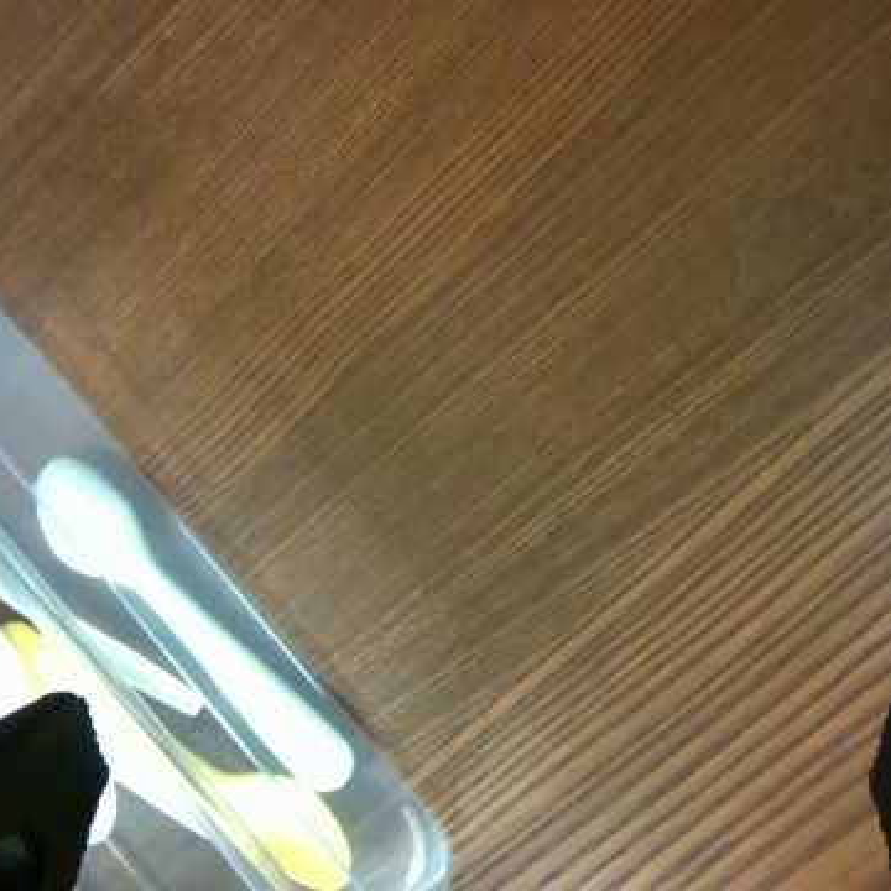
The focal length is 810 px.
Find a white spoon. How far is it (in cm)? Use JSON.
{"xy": [87, 516], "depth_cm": 28.5}
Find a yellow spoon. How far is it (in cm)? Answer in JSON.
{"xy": [285, 817], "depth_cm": 27.6}
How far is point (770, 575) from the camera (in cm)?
26.0
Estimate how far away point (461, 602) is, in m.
0.28
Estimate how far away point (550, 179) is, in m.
0.27
